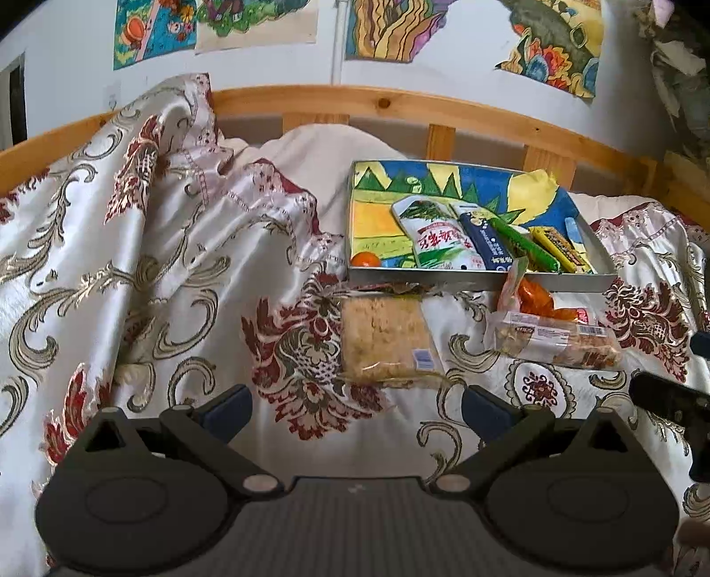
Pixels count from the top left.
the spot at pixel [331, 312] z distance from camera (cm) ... 31.0
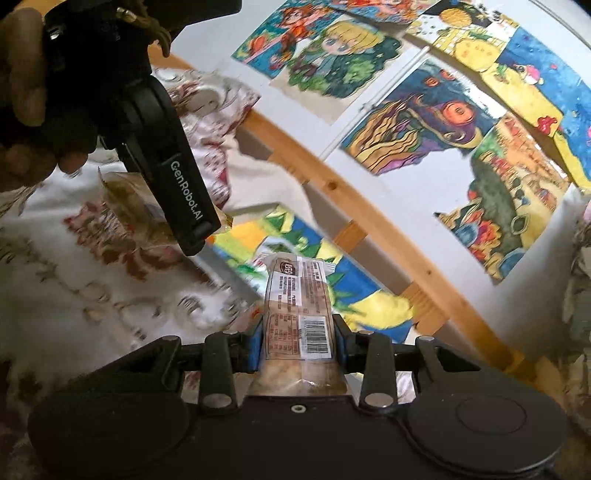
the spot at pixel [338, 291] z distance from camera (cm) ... 49.7
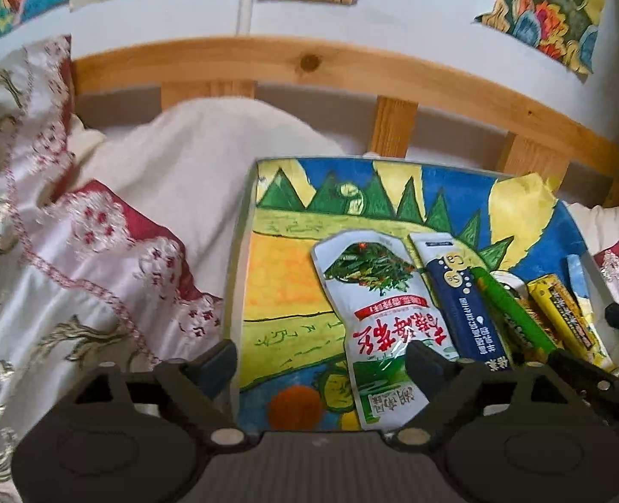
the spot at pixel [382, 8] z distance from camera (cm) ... 31.1
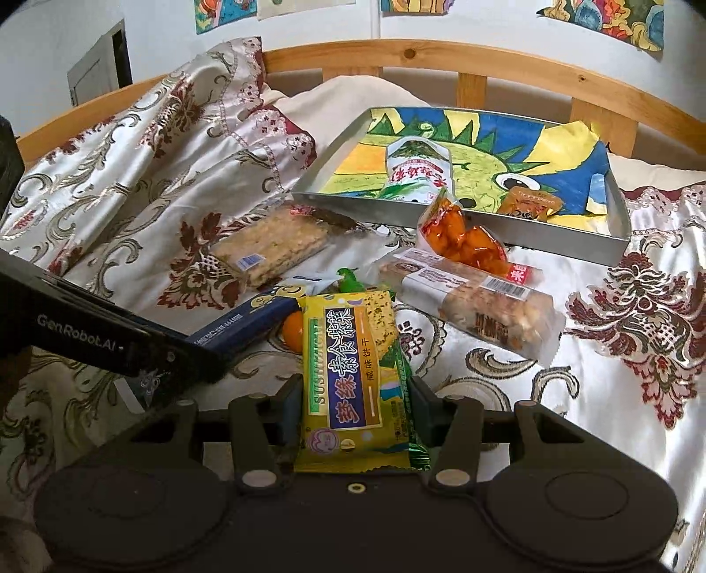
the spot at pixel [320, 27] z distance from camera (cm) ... 50.3
